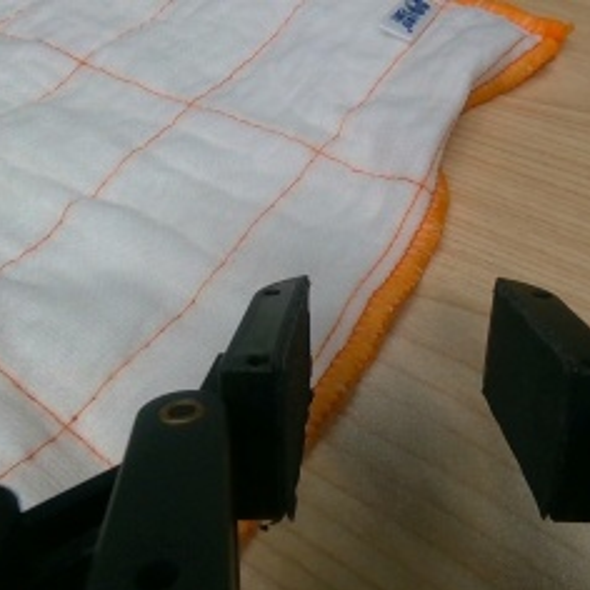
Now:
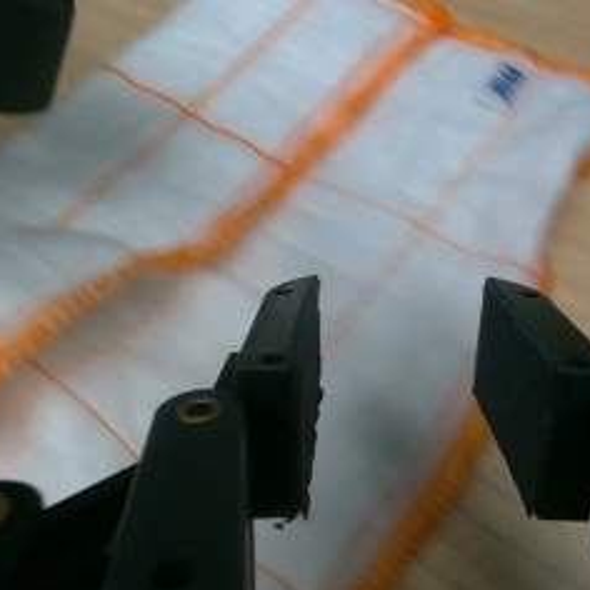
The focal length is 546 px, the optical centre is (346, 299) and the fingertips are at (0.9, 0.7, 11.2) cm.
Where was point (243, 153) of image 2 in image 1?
[139, 90]
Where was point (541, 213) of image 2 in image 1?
[438, 133]
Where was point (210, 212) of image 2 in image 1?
[96, 145]
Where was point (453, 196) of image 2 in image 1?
[351, 120]
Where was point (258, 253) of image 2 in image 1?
[149, 182]
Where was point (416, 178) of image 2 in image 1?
[315, 105]
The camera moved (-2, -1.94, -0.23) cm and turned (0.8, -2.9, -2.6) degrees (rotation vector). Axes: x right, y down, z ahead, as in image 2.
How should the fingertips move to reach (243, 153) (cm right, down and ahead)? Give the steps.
In image 1: (139, 90)
Lens distortion: small
Corrected for the turn = (139, 90) rotated by (-0.8, 2.9, 2.6) degrees = (180, 94)
Disparity in x = 180 - 243 = -63 px
Pixels from centre = 180 - 346 = -166 px
Depth = (focal length * move right - pixels from centre * move ahead) / disparity = (546 * (-2) - (-166) * (-0.23)) / (-63) = (-1092 - 38.18) / (-63) = -1130.18 / (-63) = 17.9 cm
Right of the camera = (x - centre x) * depth / focal length = (243 - 346) * 17.9 / 546 = -3.4 cm
Down from the camera = (y - centre y) * depth / focal length = (153 - 299) * 17.9 / 546 = -4.8 cm
Offset = (right, down, depth) - fingertips = (-3.4, -4.8, 17.9) - (0.9, 0.7, 11.2) = (-4.3, -5.5, 6.7) cm
Would the fingertips close on that exact spot? no
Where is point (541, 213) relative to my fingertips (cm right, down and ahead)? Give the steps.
In image 1: (438, 133)
Lens distortion: small
Corrected for the turn = (438, 133) rotated by (-0.8, 2.9, 2.6) degrees = (474, 145)
Disparity in y = 145 - 213 = -68 px
Pixels from centre = 145 - 299 = -154 px
Depth = (focal length * move down - pixels from centre * move ahead) / disparity = (546 * (-1.94) - (-154) * (-0.23)) / (-68) = (-1059.24 - 35.42) / (-68) = -1094.66 / (-68) = 16.1 cm
Right of the camera = (x - centre x) * depth / focal length = (541 - 346) * 16.1 / 546 = 5.8 cm
Down from the camera = (y - centre y) * depth / focal length = (213 - 299) * 16.1 / 546 = -2.5 cm
Offset = (right, down, depth) - fingertips = (5.8, -2.5, 16.1) - (0.9, 0.7, 11.2) = (4.9, -3.2, 4.9) cm
Would the fingertips close on that exact spot? no
